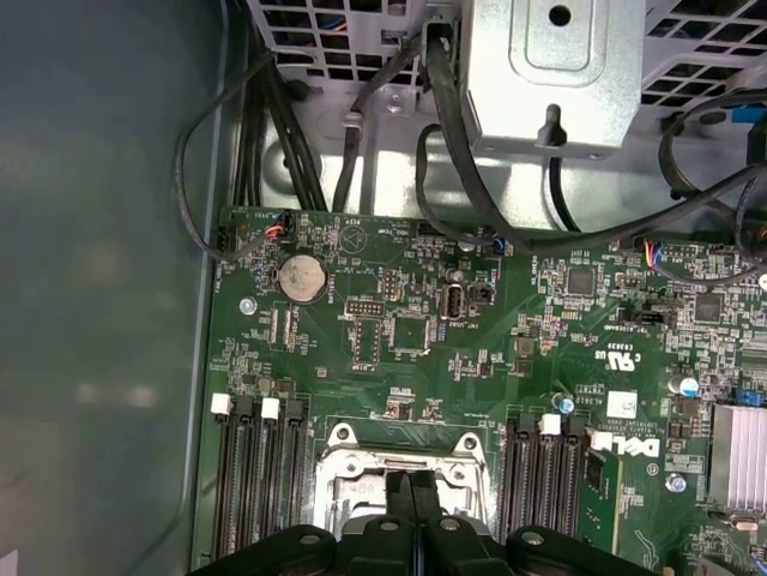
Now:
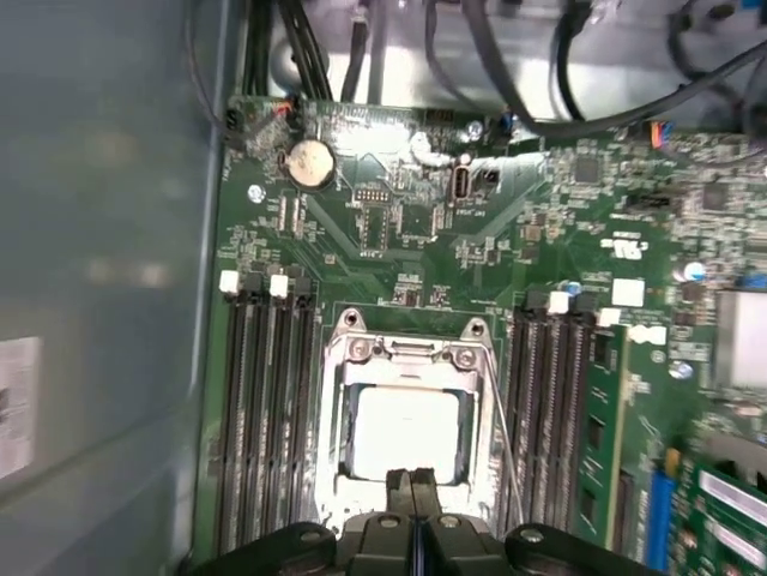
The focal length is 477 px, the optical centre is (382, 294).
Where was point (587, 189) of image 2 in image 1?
[581, 300]
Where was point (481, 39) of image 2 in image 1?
[472, 189]
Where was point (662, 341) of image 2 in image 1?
[656, 453]
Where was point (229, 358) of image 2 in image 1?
[220, 474]
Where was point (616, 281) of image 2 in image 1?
[610, 393]
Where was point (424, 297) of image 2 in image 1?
[417, 410]
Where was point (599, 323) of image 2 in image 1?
[592, 445]
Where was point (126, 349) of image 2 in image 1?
[113, 506]
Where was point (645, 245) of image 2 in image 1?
[638, 357]
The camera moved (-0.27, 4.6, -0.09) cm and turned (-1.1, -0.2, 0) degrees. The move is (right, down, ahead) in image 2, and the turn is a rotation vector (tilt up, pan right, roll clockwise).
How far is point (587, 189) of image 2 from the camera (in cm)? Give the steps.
Same point in image 1: (581, 300)
Lens distortion: small
Corrected for the turn = (581, 300) rotated by (1.1, 0.2, 0) degrees = (583, 291)
Shift in y = 291 - 189 = 102 px
Pixels from centre = 291 - 294 = -3 px
Depth = (focal length × move down - pixels from centre × move ahead) / shift = (477 × 4.6 - (-3) × (-0.09)) / 102 = (2194.2 - 0.27) / 102 = 2193.93 / 102 = 21.5 cm
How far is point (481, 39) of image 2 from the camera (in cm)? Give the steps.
Same point in image 1: (472, 189)
Lens distortion: small
Corrected for the turn = (472, 189) rotated by (1.1, 0.2, 0) degrees = (474, 179)
Shift in y = 179 - 39 = 140 px
Pixels from centre = 179 - 294 = -115 px
Depth = (focal length × move down - pixels from centre × move ahead) / shift = (477 × 4.6 - (-115) × (-0.09)) / 140 = (2194.2 - 10.35) / 140 = 2183.85 / 140 = 15.6 cm
